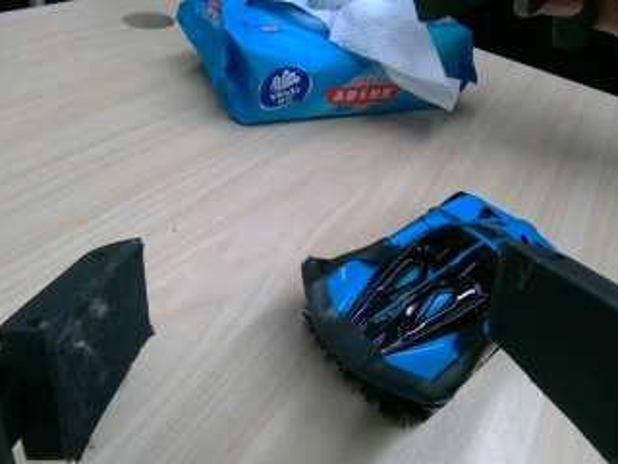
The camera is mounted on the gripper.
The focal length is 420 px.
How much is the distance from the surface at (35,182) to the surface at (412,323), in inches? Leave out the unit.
7.9
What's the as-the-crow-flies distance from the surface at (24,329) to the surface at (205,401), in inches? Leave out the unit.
4.0
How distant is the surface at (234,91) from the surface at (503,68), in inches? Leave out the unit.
12.4
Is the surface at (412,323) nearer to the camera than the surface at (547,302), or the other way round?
surface at (547,302)
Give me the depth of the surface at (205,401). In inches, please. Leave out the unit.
5.9
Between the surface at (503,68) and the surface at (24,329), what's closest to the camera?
surface at (24,329)
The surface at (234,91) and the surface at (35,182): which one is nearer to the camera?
surface at (35,182)
